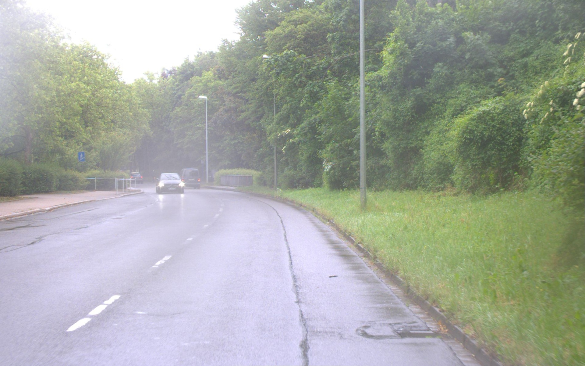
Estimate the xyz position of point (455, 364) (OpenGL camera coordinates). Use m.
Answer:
(1.32, -1.48, -8.39)

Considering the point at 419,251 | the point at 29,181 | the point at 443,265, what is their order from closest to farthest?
the point at 443,265 < the point at 419,251 < the point at 29,181

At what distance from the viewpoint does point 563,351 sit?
7289mm

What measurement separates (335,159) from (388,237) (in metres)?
31.3

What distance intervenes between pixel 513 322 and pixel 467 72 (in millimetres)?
31959

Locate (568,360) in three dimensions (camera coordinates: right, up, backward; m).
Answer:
(1.74, -1.13, -6.57)

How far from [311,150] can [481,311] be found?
51363 mm

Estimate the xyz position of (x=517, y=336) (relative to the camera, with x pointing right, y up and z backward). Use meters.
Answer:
(1.80, -1.24, -8.27)

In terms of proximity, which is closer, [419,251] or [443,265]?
[443,265]

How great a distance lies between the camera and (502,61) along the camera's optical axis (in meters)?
39.5

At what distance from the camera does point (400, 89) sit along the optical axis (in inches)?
1639

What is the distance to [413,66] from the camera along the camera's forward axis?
132ft

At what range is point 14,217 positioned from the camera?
1486 inches

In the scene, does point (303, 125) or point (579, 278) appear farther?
point (303, 125)

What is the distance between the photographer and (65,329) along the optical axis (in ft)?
32.5

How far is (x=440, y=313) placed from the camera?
10.9 meters

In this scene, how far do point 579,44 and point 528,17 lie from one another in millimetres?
7602

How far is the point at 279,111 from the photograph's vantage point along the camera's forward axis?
6698 cm

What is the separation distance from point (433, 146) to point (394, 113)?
2.62m

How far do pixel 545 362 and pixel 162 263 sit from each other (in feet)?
34.4

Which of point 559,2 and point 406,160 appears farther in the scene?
point 406,160

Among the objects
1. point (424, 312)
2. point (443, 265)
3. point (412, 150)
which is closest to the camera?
point (424, 312)

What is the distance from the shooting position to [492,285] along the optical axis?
10958 millimetres
